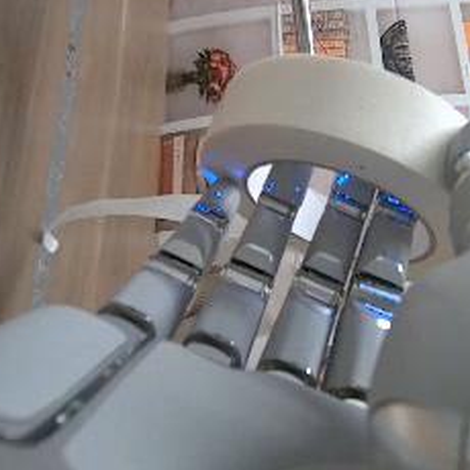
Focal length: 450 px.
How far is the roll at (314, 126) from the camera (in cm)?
13.1
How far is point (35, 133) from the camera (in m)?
0.34
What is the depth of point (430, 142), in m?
0.12
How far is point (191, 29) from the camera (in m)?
0.75
